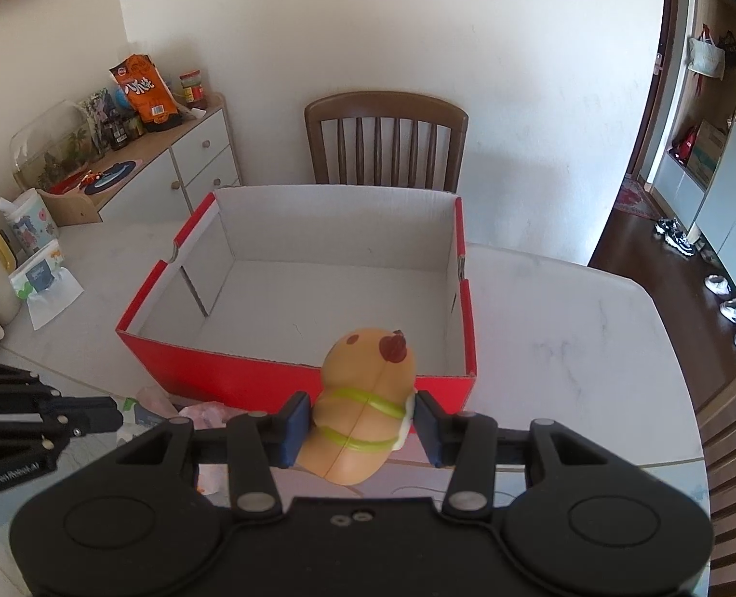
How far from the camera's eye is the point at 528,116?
0.858m

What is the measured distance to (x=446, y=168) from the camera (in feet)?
3.209

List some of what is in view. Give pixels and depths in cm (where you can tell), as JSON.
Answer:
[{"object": "red box", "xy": [294, 376], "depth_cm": 22.9}, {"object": "table", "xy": [564, 333], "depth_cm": 36.0}, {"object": "soft packet", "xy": [152, 405]}, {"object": "tan toy", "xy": [367, 400], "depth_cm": 12.9}]

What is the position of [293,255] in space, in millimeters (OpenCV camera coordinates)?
(-92, -54, 435)

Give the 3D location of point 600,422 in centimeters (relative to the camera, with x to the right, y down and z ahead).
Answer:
(23.1, 12.0, 28.6)

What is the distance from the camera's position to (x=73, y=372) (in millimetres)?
334

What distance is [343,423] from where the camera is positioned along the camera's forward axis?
128 millimetres

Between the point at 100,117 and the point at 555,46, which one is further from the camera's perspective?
the point at 100,117

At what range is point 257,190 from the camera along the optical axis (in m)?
0.370

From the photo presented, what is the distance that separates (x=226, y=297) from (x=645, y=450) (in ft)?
1.642

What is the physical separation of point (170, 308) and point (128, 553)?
0.322m

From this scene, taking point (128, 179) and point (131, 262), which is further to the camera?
point (128, 179)

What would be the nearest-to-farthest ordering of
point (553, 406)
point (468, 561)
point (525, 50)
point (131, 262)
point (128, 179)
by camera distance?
1. point (468, 561)
2. point (553, 406)
3. point (131, 262)
4. point (128, 179)
5. point (525, 50)

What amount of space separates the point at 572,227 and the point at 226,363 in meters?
1.221

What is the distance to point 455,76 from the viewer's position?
82.1 cm

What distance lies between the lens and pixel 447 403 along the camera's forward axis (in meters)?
0.234

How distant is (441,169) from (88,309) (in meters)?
0.935

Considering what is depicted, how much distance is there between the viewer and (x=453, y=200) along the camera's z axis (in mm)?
347
